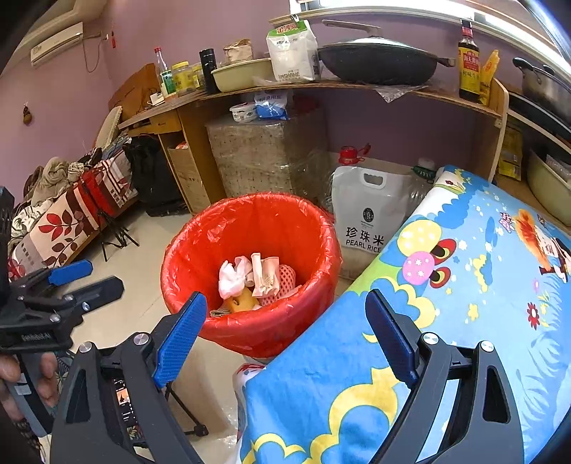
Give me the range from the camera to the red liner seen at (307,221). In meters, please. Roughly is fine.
Roughly 0.35 m
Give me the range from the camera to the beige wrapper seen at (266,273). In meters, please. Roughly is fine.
Roughly 0.42 m
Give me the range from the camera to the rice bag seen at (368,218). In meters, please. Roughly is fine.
Roughly 0.68 m
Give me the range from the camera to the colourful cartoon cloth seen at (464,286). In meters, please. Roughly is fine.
Roughly 0.20 m
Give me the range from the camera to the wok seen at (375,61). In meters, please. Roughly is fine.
Roughly 0.34 m
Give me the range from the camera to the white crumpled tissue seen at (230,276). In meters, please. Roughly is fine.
Roughly 0.39 m
